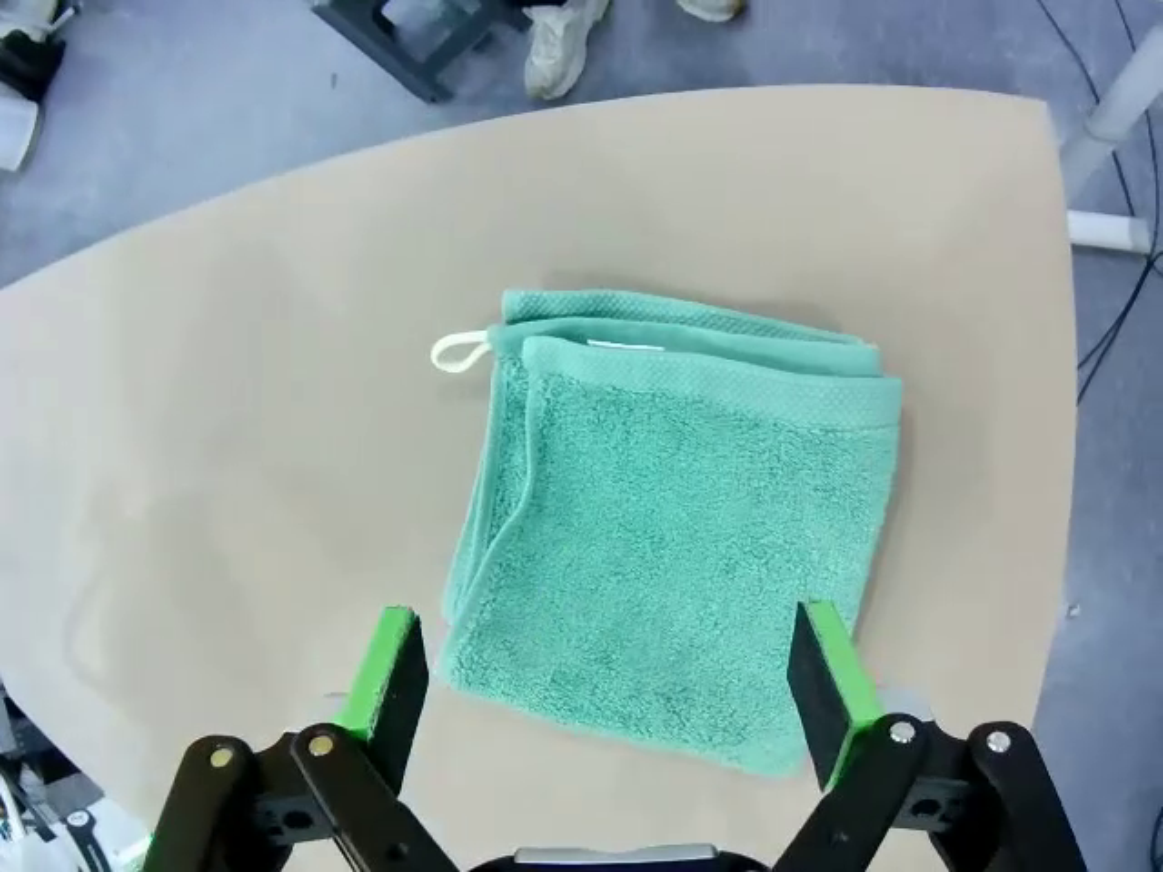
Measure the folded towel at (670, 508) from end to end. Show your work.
Actual span ≈ 17.8 cm
Edge pixels: (623, 736), (712, 308)
Span in pixels = √((712 − 623)² + (736 − 308)²) = 437 px
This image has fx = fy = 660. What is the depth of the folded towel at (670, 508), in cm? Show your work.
Depth = focal length × actual span / span in pixels = 660 × 17.8 / 437 = 26.9 cm
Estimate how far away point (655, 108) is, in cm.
28.4
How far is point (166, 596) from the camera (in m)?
0.439
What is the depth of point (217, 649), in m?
0.416
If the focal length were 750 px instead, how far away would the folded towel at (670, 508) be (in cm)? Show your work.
Depth = focal length × actual span / span in pixels = 750 × 17.8 / 437 = 30.5 cm
